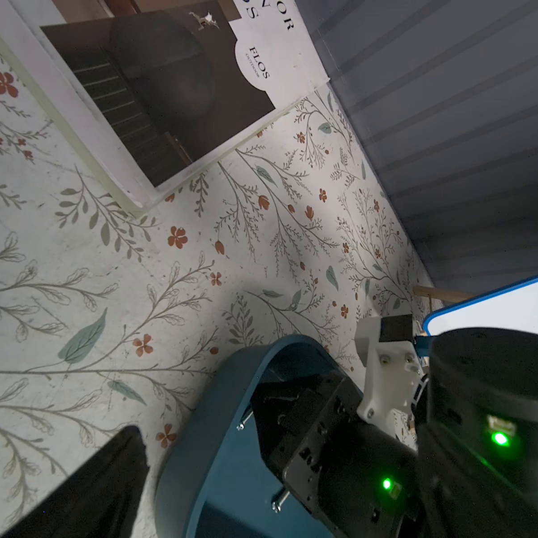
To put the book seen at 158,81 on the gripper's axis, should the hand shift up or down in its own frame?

Up.

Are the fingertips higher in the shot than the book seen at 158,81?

No.

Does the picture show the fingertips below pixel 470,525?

No.

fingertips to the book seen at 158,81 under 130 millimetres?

No.

